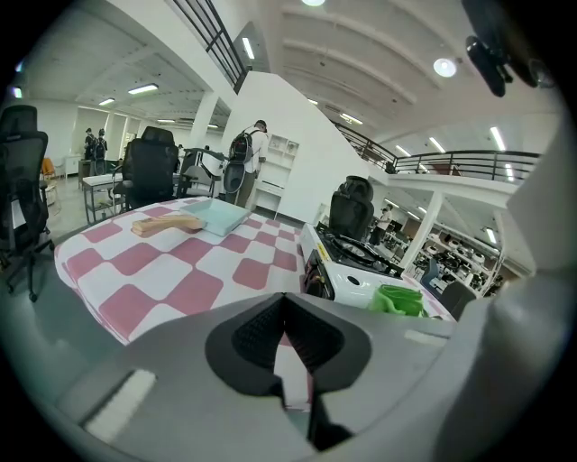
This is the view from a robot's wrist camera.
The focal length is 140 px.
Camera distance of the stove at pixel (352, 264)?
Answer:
25.1 cm
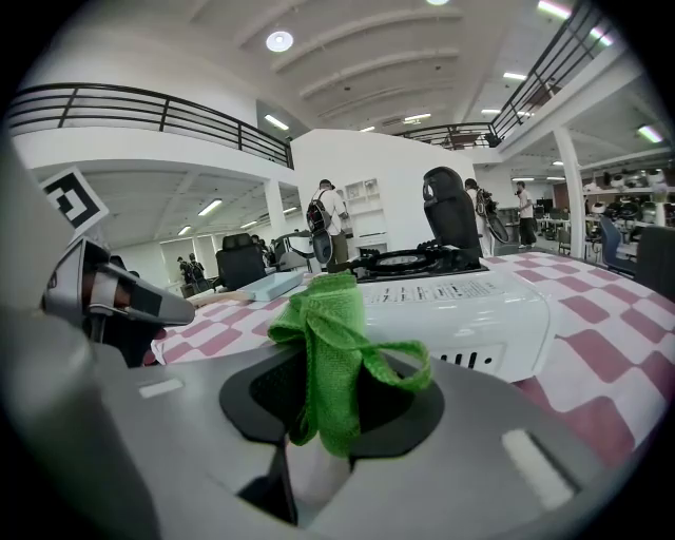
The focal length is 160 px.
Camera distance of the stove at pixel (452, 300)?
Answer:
10.4 cm
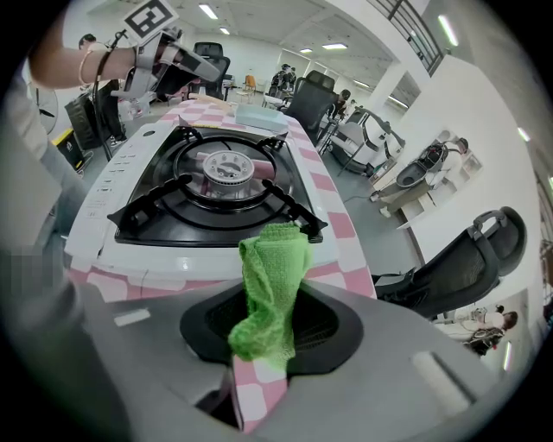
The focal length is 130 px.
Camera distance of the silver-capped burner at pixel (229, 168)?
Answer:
16.3 cm
